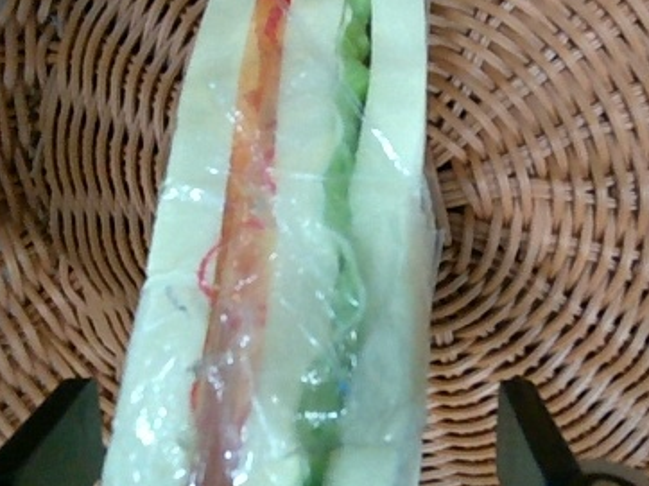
The distance from the camera to the basket at column 639, row 88 is 17.0 centimeters.
Viewed through the wrist-mounted camera, the basket at column 639, row 88 is displaced vertically from the gripper's boresight by 7.0 centimeters up.
Compared with the fingertips, the basket at column 639, row 88 sits off to the side by 8.2 centimeters right.
